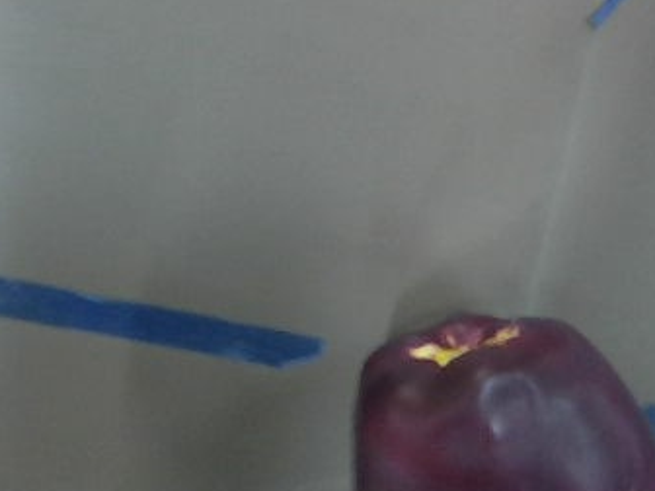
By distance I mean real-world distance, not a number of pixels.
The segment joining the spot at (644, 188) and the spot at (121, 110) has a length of 13.9 cm.
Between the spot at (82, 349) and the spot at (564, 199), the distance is 13.3 cm.
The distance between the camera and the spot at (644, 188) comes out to 24.0 cm.
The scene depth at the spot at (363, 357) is 24.5 cm.
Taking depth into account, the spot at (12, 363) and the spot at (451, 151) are 12.7 cm apart.
